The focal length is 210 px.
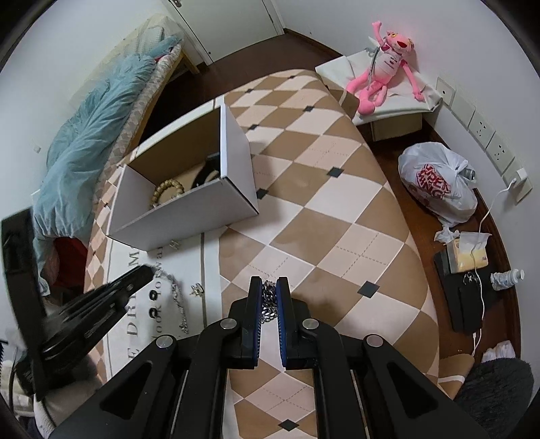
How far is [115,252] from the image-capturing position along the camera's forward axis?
297 mm

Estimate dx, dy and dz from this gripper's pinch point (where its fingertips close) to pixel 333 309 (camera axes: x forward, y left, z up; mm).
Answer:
(29, -53, -30)

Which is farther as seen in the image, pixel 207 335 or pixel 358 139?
pixel 358 139

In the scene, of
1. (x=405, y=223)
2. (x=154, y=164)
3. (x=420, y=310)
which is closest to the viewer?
(x=420, y=310)

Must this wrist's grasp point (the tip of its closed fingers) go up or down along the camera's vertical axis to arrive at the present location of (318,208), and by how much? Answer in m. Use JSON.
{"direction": "up", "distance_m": 0.057}

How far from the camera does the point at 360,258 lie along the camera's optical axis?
0.542 ft

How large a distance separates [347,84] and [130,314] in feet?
2.801

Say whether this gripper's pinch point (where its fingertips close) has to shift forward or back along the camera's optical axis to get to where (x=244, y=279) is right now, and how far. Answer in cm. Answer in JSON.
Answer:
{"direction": "forward", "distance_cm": 6.7}

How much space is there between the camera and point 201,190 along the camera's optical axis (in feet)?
0.540

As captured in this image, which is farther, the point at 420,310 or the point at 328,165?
the point at 328,165

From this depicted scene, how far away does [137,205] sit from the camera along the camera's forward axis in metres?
0.262

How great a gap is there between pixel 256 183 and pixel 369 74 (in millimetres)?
689

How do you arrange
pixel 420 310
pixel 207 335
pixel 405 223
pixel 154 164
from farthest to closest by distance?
pixel 154 164 → pixel 405 223 → pixel 420 310 → pixel 207 335

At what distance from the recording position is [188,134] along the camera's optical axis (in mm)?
235

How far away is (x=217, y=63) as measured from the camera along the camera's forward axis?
1657 mm

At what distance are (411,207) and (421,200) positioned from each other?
0.211ft

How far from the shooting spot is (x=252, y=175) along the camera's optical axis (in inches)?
9.28

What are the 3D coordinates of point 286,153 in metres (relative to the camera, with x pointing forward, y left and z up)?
(0.235, -0.021, 0.090)

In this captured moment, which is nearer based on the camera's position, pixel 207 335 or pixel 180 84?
pixel 207 335

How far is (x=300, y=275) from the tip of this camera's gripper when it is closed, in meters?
0.057

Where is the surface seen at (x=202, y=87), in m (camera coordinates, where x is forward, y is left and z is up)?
(1.462, 0.580, 1.253)

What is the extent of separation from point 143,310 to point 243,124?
30.3cm

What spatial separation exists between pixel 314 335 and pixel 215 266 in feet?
0.530

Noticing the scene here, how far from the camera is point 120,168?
42.0 cm

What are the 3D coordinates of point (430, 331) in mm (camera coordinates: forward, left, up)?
(119, -136, -86)

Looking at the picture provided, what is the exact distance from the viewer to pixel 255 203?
21.4cm

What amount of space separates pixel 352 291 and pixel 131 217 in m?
0.285
